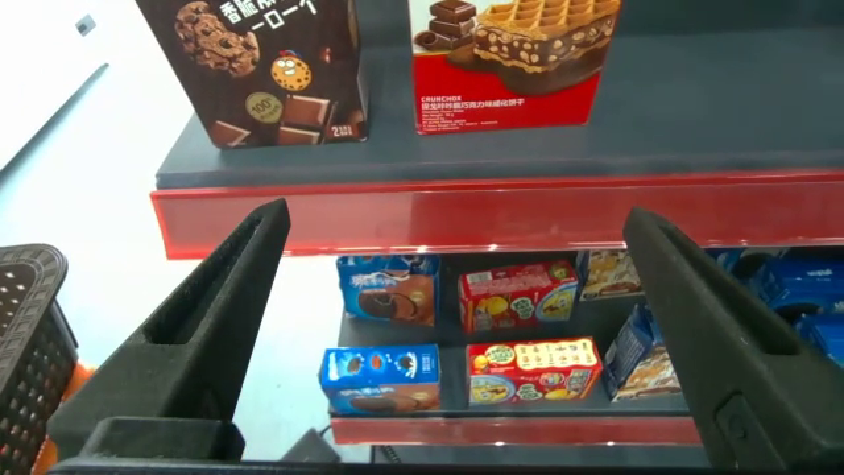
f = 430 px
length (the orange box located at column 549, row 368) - 0.145 meters
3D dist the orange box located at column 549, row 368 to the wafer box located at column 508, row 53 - 0.357 meters
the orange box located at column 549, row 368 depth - 0.465 meters
